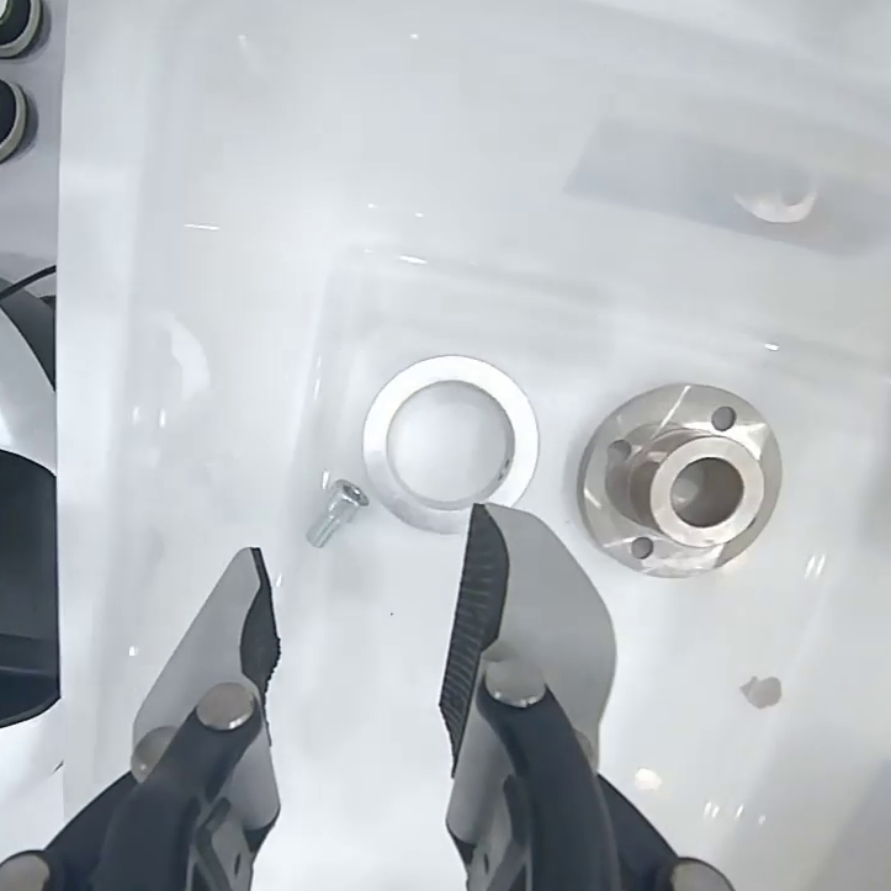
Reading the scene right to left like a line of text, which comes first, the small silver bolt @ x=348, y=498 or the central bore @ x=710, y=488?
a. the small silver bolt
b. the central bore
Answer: b. the central bore
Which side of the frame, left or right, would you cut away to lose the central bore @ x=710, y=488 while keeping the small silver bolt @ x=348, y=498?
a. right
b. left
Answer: a. right
